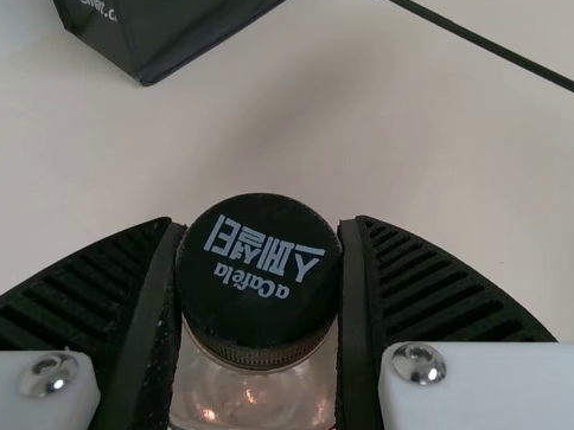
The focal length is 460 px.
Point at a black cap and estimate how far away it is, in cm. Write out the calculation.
Pixel: (260, 254)
Endpoints: (259, 194), (259, 368)
Apparent span = 368 - 194 = 174 px
True span ~ 4.1 cm
Depth = focal length * true span / apparent span = 460 * 4.1 / 174 = 10.8 cm
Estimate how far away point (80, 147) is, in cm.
39.4
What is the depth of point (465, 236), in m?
0.358
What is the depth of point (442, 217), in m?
0.366
